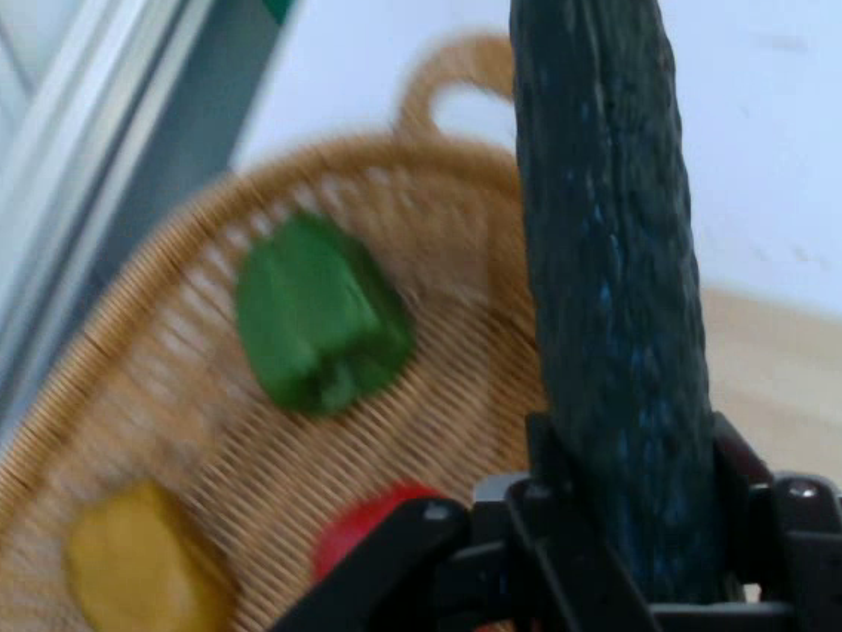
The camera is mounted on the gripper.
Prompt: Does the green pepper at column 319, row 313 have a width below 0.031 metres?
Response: No.

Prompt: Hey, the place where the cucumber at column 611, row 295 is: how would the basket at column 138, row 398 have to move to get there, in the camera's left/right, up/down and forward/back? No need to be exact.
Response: Right by 0.18 metres, up by 0.05 metres, back by 0.29 metres.

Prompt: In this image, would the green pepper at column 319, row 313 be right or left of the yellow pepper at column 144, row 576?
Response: Right.

